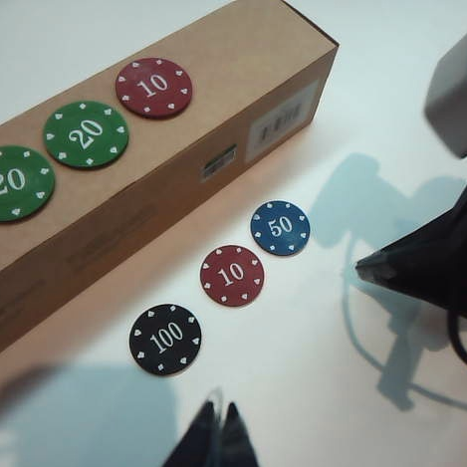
sideways alignment to the blue chip at 279,226: right: 1.8cm
the red chip at 152,85 offset from fingertips along pointing direction: 17.7cm
the rectangular box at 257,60 distance from fingertips: 21.3cm
gripper aim correction toward the red chip at 152,85: left: 4.9cm, then up: 3.6cm
fingers to the blue chip at 279,226 forward along the gripper's pointing direction: 19.2cm
